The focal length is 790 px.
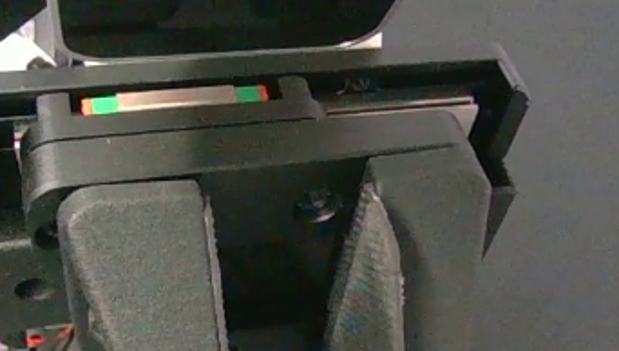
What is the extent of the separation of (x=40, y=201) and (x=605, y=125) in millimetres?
534

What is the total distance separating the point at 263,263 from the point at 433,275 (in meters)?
0.031

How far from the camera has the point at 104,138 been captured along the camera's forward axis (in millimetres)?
125

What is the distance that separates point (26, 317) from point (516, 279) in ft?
1.333

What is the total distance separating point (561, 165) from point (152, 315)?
1.597ft

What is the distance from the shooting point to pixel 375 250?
0.131m

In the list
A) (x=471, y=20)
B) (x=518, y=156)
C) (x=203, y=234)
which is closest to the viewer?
(x=203, y=234)

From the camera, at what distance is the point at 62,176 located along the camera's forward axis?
4.68 inches

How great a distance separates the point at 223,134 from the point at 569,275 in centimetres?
42.5

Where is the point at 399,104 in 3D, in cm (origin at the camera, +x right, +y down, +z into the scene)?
(1.6, -1.3, 14.5)

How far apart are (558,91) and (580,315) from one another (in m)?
0.188

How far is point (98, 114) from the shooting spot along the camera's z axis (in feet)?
0.418

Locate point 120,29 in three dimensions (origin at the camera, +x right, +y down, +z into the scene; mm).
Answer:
(-28, -21, 118)

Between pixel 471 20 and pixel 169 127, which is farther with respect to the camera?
pixel 471 20

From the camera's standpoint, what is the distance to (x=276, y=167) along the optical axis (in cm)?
12.7

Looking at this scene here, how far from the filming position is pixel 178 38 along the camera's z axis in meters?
0.126

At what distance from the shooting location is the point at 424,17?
0.634m

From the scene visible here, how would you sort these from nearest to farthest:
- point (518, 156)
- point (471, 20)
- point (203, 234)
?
point (203, 234) → point (518, 156) → point (471, 20)

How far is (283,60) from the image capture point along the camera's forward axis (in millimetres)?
138

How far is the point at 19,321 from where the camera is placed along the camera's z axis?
142mm

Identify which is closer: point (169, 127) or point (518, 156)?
point (169, 127)

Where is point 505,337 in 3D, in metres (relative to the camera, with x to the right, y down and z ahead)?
(0.121, 0.100, 0.476)

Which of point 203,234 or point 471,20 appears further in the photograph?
point 471,20
